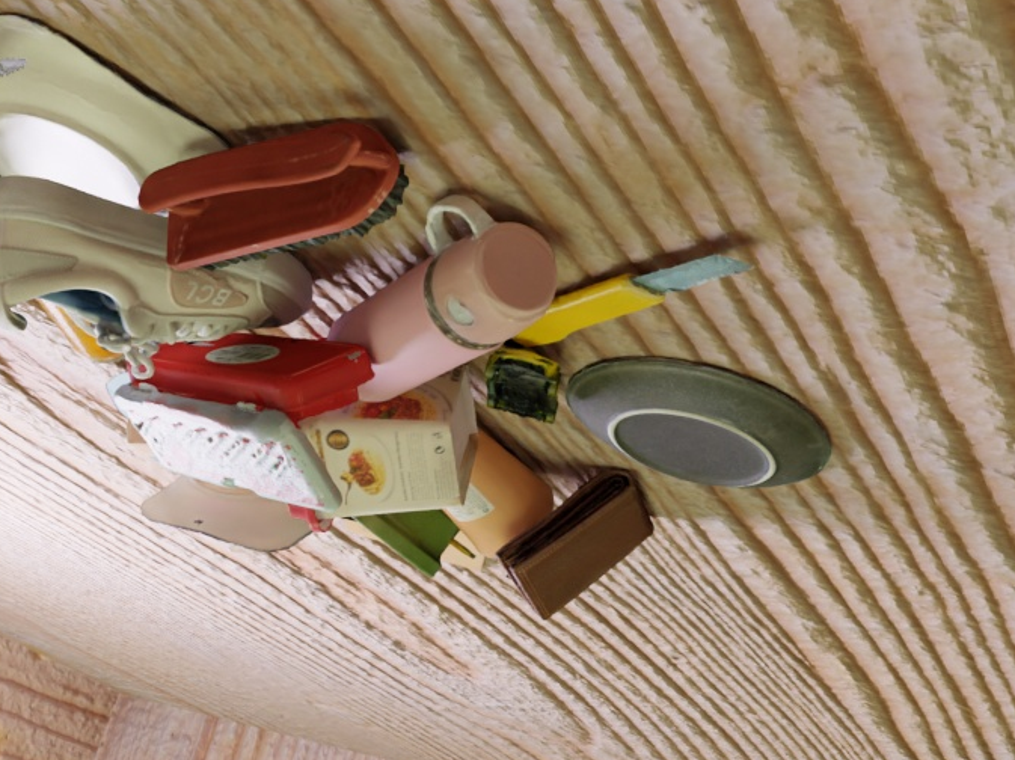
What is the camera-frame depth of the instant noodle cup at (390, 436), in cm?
97.2
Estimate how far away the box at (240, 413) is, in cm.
90.2
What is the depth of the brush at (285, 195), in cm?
73.6
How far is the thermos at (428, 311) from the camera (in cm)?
82.8
